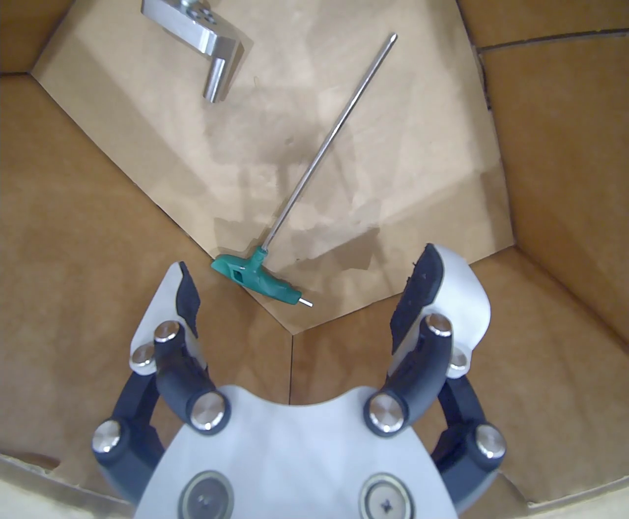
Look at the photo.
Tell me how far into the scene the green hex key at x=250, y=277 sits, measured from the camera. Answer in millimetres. About 188 millimeters
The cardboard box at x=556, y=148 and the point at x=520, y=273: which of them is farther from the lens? The point at x=520, y=273
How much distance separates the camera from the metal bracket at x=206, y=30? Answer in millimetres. About 95 millimeters
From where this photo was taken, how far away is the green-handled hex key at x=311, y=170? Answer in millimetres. About 152 millimeters
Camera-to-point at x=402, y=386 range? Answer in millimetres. About 63 millimeters
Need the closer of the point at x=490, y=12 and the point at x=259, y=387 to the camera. The point at x=490, y=12
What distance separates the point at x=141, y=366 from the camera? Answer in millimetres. About 76 millimeters
